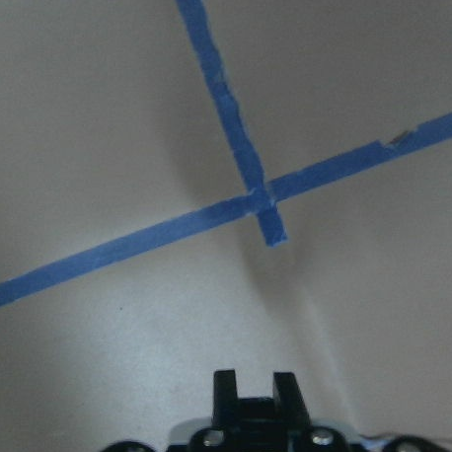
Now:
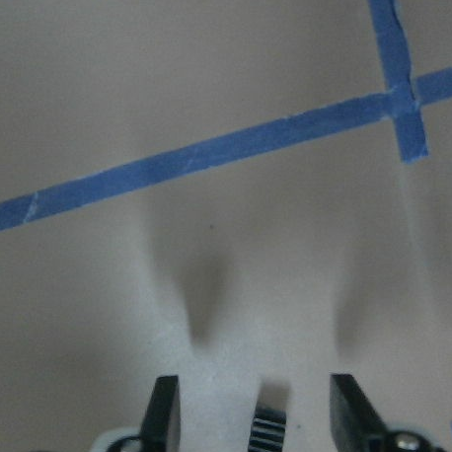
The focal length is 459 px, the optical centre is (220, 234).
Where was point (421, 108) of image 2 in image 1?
[277, 204]
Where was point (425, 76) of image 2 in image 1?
[277, 179]
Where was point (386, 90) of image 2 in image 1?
[246, 193]
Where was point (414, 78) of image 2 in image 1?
[267, 182]
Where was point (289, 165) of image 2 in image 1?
[177, 256]
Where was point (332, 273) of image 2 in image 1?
[222, 337]
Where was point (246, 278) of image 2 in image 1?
[154, 347]
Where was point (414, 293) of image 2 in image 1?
[291, 347]
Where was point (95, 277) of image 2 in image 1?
[32, 355]
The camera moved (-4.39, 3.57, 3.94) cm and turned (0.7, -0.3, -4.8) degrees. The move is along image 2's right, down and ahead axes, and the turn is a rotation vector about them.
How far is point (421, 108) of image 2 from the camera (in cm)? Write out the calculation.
In image 1: (277, 204)
Lens distortion: small
With the camera's turn undone = (277, 204) rotated by (-0.7, 0.3, 4.8) degrees = (281, 215)
Shift in x = 281 - 421 = -140 px
Pixels from centre = 281 - 220 = 61 px
Depth = (focal length · move right - pixels from centre · move ahead) / shift = (459 · (-4.39) - 61 · 3.94) / (-140) = (-2015.01 - 240.34) / (-140) = -2255.35 / (-140) = 16.1 cm
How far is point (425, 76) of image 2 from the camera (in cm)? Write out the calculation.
In image 1: (277, 179)
Lens distortion: small
With the camera's turn undone = (277, 179) rotated by (-0.7, 0.3, 4.8) degrees = (284, 190)
Shift in x = 284 - 425 = -141 px
Pixels from centre = 284 - 220 = 64 px
Depth = (focal length · move right - pixels from centre · move ahead) / shift = (459 · (-4.39) - 64 · 3.94) / (-141) = (-2015.01 - 252.16) / (-141) = -2267.17 / (-141) = 16.1 cm
